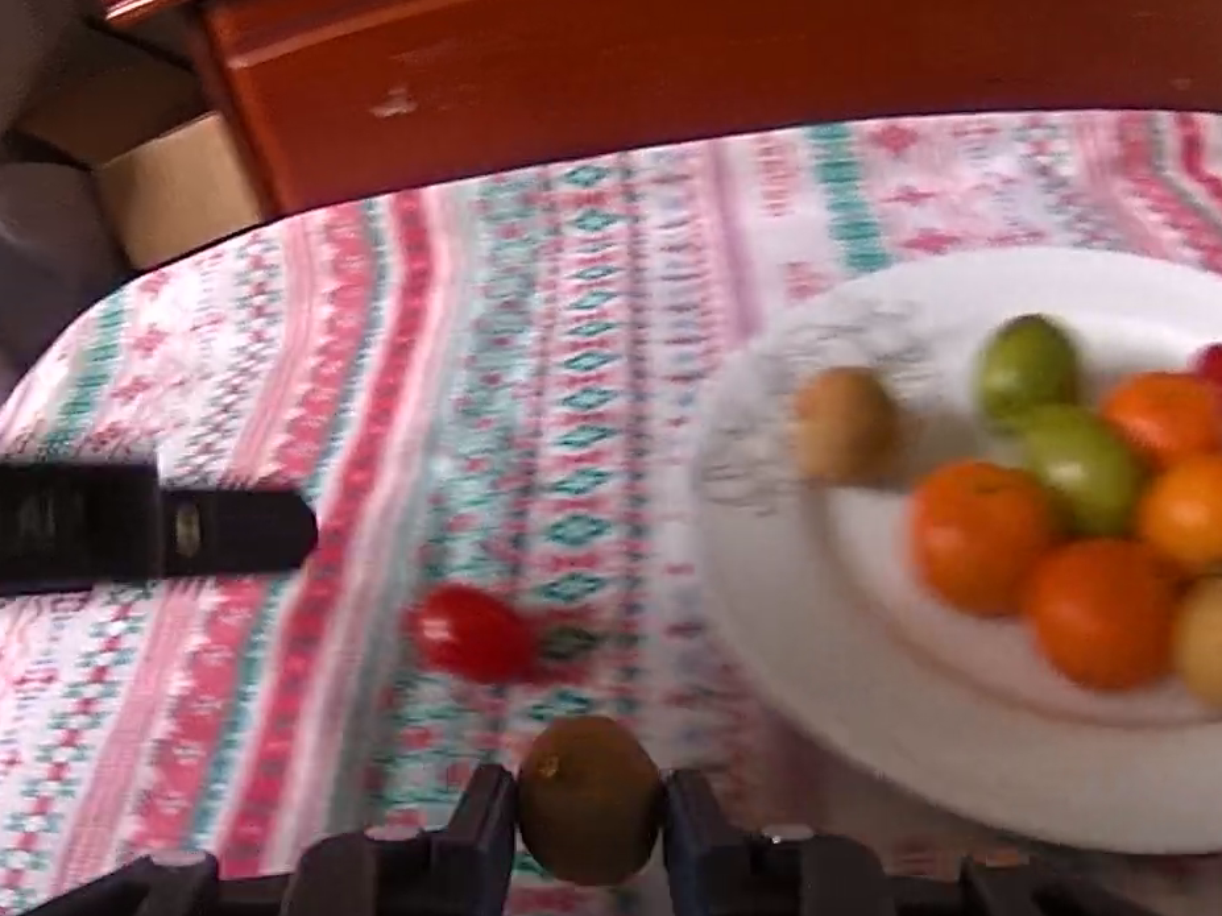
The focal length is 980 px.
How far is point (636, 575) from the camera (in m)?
0.231
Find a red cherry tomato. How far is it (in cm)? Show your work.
Location: (471, 631)
Edge pixels: (412, 613), (537, 658)
Size in pixels = sqrt((537 - 412)**2 + (658 - 613)**2) = 133 px
Real size ~ 3.0 cm
Distance = focal length * real size / size in pixels = 980 * 3.0 / 133 = 22.1 cm
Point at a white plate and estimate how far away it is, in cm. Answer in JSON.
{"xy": [1056, 767], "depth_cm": 15.9}
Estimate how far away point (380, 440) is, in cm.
29.6
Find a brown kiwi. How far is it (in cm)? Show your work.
Location: (588, 817)
Edge pixels: (590, 716), (590, 886)
Size in pixels = 886 - 716 = 170 px
Real size ~ 2.5 cm
Distance = focal length * real size / size in pixels = 980 * 2.5 / 170 = 14.4 cm
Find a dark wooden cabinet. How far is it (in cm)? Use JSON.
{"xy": [756, 3], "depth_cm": 30.8}
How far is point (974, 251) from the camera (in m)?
0.277
